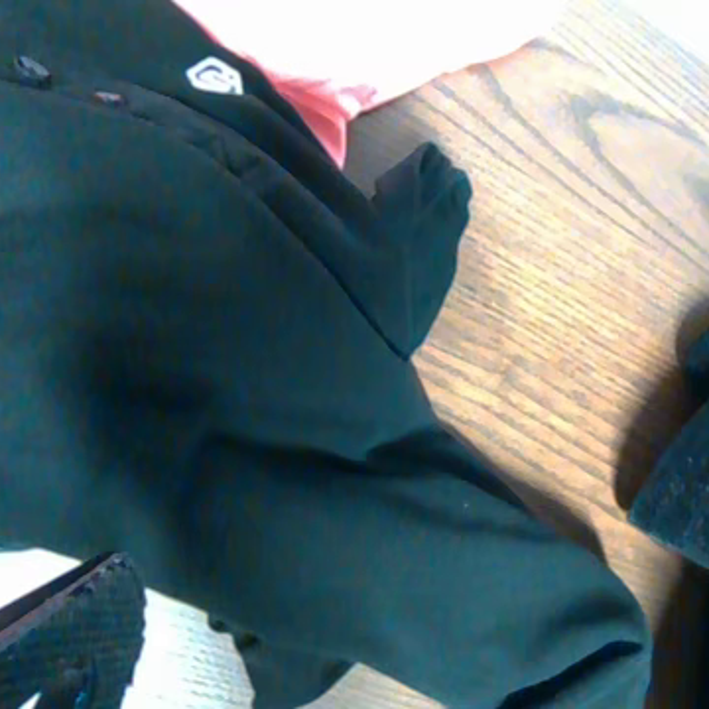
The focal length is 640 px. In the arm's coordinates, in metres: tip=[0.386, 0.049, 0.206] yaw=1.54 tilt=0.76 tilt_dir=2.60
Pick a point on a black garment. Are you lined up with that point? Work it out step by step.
Black garment: at (121, 304)
Where the gripper would land if lowered straight down: (257, 518)
Error right in the picture ≈ -0.050 m
Error up in the picture ≈ 0.068 m
Picture right, in the arm's axes = (cos(yaw), sin(yaw)) = (cos(1.54), sin(1.54)) = (0.031, 1.000)
Picture up, in the arm's axes = (-sin(yaw), cos(yaw)) = (-1.000, 0.031)
Move = error right × picture right + error up × picture up = -0.050 × (0.031, 1.000) + 0.068 × (-1.000, 0.031) = (-0.070, -0.048) m
New position = tip + move = (0.386, 0.049) + (-0.070, -0.048) = (0.316, 0.001) m
Distance to move = √((-0.070)² + (-0.048)²) = 0.085 m
Lined up (within 0.02 m)? 0.085 ≥ 0.02, so no
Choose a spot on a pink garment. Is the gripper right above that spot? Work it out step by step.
Pink garment: at (347, 52)
Where the gripper would land if lowered straight down: (257, 518)
Error right in the picture ≈ 0.041 m
Error up in the picture ≈ 0.230 m
Picture right, in the arm's axes = (cos(yaw), sin(yaw)) = (cos(1.54), sin(1.54)) = (0.031, 1.000)
Picture up, in the arm's axes = (-sin(yaw), cos(yaw)) = (-1.000, 0.031)
Move = error right × picture right + error up × picture up = 0.041 × (0.031, 1.000) + 0.230 × (-1.000, 0.031) = (-0.229, 0.048) m
New position = tip + move = (0.386, 0.049) + (-0.229, 0.048) = (0.157, 0.097) m
Distance to move = √((-0.229)² + 0.048²) = 0.234 m
Lined up (within 0.02 m)? 0.234 ≥ 0.02, so no
